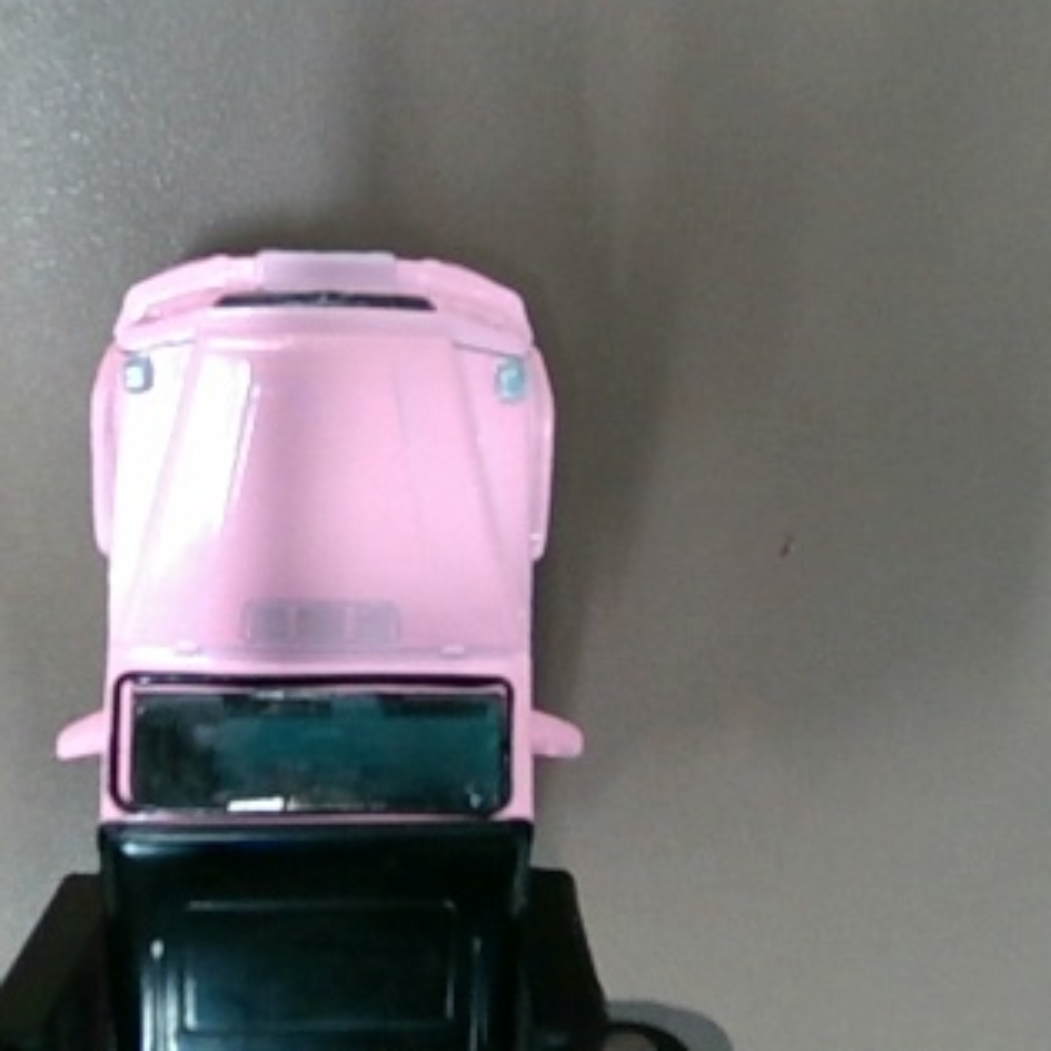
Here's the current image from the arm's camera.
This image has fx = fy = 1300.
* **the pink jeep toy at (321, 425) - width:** 0.047 meters
